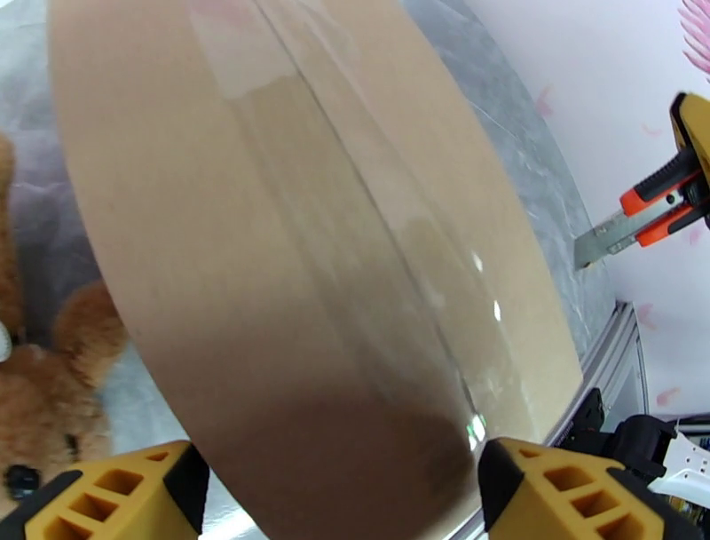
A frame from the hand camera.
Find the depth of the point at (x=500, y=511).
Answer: Depth: 75 millimeters.
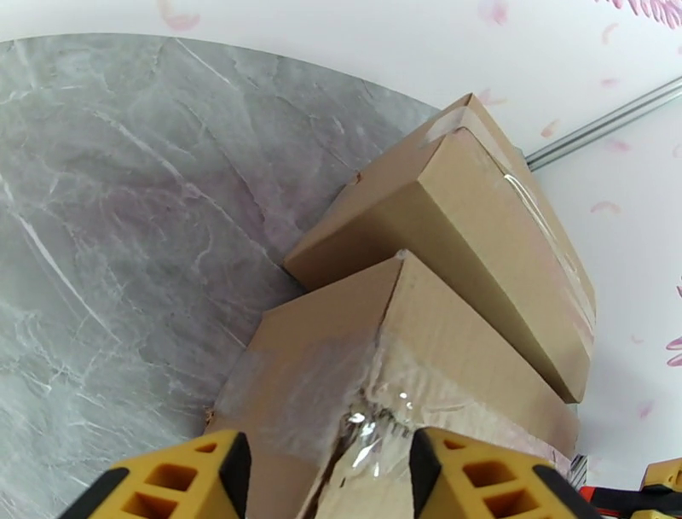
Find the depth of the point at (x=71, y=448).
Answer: Depth: 168 millimeters.
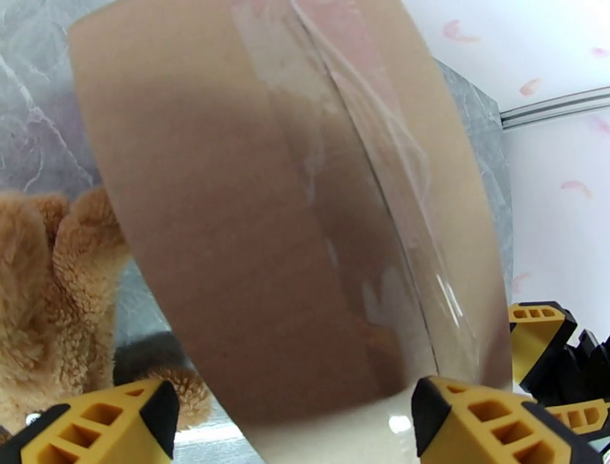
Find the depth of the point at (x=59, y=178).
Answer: Depth: 181 millimeters.
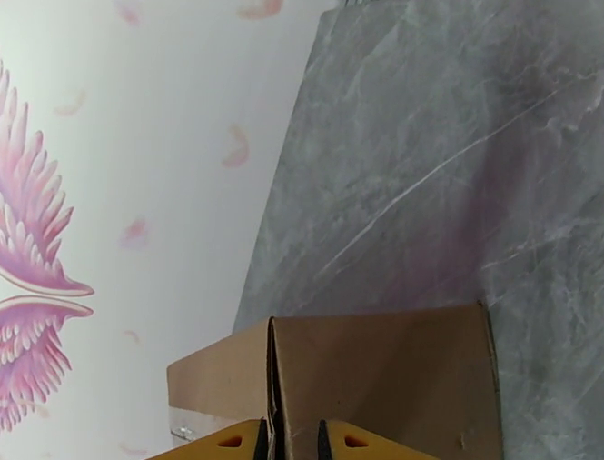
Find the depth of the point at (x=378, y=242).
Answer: Depth: 365 millimeters.
